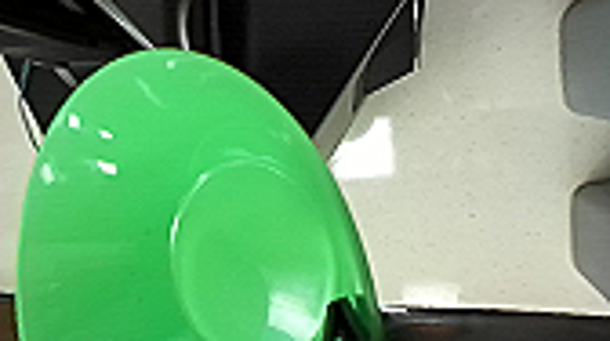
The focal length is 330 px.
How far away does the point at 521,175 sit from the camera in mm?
657

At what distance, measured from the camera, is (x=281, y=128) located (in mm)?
130

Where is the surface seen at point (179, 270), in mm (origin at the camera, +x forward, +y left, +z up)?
(182, 69, -56)

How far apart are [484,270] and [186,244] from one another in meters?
0.72

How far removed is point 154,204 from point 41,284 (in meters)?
0.07

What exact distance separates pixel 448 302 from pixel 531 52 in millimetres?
546

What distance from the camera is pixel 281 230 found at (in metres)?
0.16

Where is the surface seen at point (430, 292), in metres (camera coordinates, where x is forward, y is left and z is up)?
(0.750, -0.288, -0.279)

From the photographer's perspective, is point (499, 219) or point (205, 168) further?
point (499, 219)

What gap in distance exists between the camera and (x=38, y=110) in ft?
1.76

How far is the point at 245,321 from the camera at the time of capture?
169 mm

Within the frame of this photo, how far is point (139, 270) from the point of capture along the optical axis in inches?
7.14

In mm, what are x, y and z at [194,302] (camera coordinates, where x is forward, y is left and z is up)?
(179, 60, -73)

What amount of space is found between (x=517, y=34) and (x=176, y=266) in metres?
0.70

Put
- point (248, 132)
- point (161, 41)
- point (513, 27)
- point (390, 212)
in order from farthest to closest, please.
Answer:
point (390, 212)
point (513, 27)
point (161, 41)
point (248, 132)

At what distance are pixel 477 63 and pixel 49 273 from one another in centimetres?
70.4

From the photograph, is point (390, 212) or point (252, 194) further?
point (390, 212)

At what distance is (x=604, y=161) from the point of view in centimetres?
61.6

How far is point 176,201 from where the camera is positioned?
7.18 inches

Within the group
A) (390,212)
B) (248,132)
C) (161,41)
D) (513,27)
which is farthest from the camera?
(390,212)

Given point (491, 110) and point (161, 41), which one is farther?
point (491, 110)

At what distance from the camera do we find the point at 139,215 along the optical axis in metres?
0.18

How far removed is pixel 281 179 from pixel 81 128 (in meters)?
0.10
